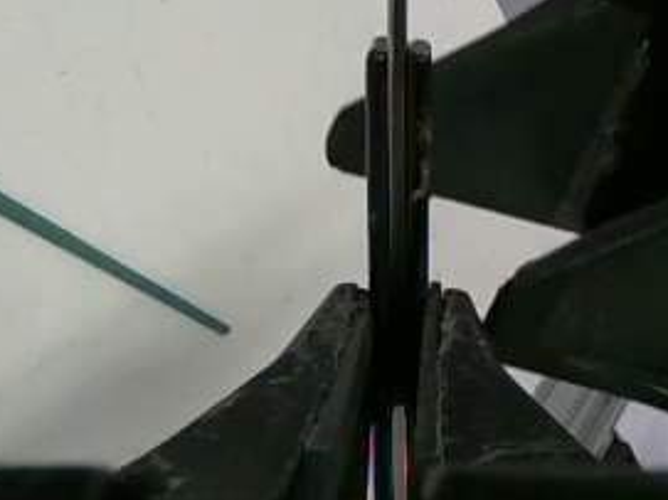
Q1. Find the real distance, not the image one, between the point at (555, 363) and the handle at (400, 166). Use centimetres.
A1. About 3.8 centimeters

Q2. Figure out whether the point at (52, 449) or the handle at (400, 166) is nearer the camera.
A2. The handle at (400, 166)

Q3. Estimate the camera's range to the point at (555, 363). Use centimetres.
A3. About 14.1 centimeters

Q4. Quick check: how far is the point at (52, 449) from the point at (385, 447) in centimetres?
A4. About 27.3 centimeters

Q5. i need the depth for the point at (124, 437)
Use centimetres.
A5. About 40.3 centimeters

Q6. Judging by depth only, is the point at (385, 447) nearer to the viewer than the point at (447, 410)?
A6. Nope

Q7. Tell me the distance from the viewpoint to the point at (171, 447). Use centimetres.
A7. About 8.9 centimeters

